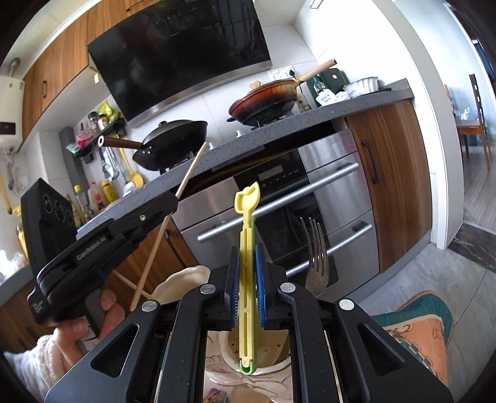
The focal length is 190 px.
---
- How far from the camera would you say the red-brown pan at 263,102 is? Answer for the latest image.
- approximately 0.649m
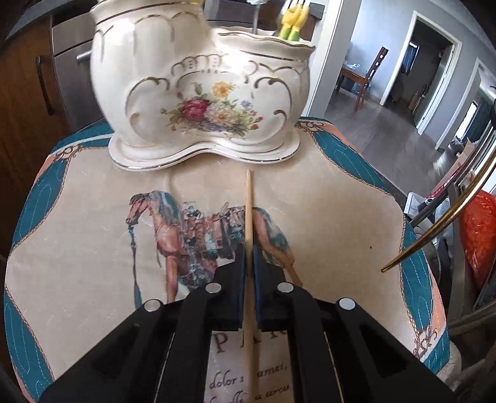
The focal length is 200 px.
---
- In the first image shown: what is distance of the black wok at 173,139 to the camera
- approximately 0.649m
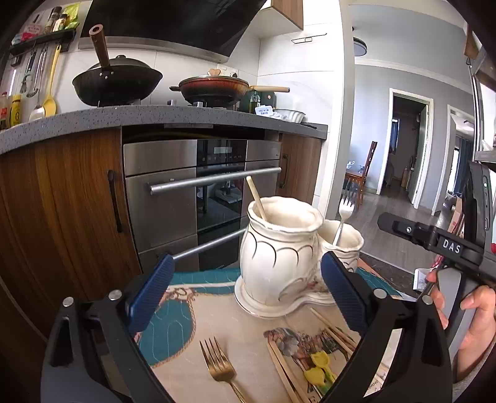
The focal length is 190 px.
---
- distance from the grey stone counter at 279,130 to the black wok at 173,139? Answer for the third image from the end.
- approximately 0.407m
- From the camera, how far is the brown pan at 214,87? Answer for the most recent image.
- approximately 0.667m
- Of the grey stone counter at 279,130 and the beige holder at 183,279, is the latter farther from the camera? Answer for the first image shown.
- no
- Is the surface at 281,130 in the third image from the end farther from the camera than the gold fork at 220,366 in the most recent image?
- yes
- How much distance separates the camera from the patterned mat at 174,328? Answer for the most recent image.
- approximately 0.197m
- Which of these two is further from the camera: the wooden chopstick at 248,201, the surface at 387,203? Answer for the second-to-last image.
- the surface at 387,203
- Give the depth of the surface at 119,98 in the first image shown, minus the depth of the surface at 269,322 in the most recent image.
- 0.519m
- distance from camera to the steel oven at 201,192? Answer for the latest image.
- approximately 0.559m
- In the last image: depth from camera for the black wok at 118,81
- approximately 0.397m
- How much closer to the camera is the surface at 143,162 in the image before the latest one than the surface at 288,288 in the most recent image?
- 0.058m
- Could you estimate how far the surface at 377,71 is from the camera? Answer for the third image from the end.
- approximately 0.590m
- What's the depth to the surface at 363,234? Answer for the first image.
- approximately 0.538m
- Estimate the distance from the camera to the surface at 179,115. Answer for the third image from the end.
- approximately 0.968m
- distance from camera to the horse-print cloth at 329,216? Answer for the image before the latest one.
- approximately 0.159m
